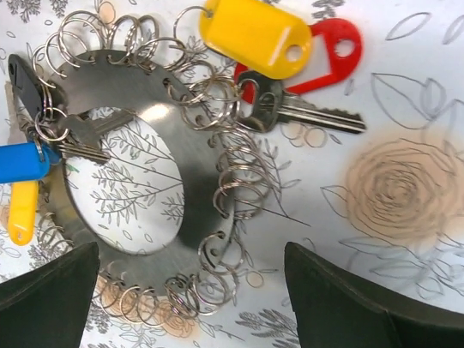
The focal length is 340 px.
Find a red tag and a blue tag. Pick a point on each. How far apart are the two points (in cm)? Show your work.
Red tag: pixel (334, 29), depth ≈ 11.8 cm
Blue tag: pixel (9, 164), depth ≈ 19.7 cm
Difference across the image ≈ 16.3 cm
Depth difference = 19.7 - 11.8 = 7.9 cm
Distance = √(difference across the image² + depth difference²) = √(16.3² + 7.9²) = 18.1 cm
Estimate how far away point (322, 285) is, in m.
0.104
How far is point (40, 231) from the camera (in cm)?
24.2
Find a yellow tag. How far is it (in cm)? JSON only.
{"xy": [249, 31], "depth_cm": 12.7}
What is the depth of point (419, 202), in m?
0.125
